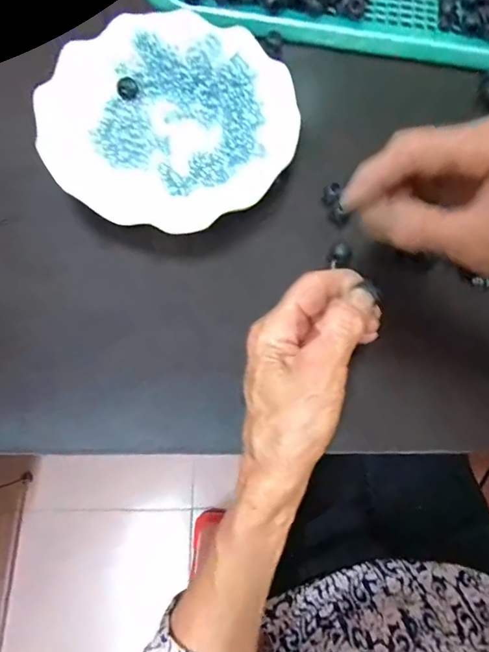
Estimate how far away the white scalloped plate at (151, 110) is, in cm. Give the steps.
Edges: (34, 122), (300, 122)
Real size ≈ 19.9 cm
Size in pixels = 300 - 34 = 266 px
Focal length ≈ 440 px
Depth = focal length · real size / size in pixels = 440 · 19.9 / 266 = 32.9 cm
